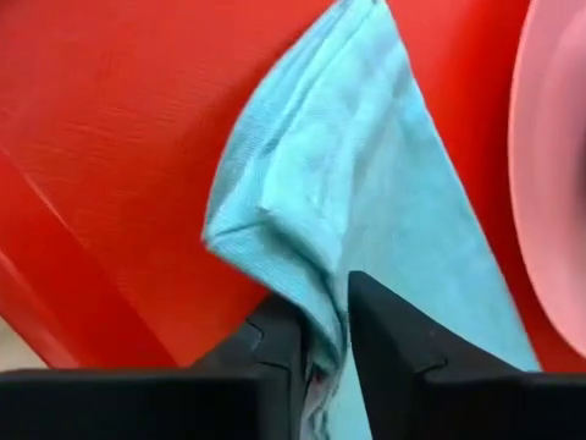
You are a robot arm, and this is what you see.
tcp to the blue napkin at <337, 197> along the approach axis, how far
Answer in centimeters.
=> 1.2
From the wrist cam's point of view, where is the blue napkin at <337, 197> relative to the gripper's aim, horizontally and vertically in centimeters? Count right and up as positive.
=> (+0.2, +2.4)
